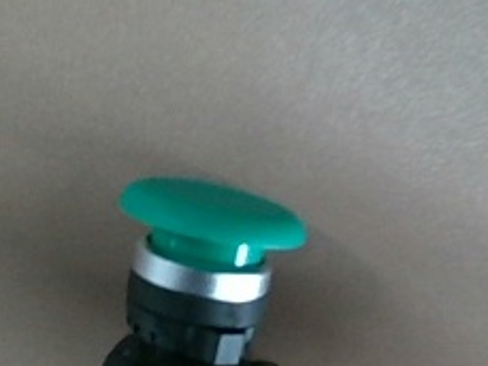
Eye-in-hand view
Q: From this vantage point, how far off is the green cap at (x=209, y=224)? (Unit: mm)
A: 158 millimetres
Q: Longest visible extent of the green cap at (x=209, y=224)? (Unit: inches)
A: 1.4 inches
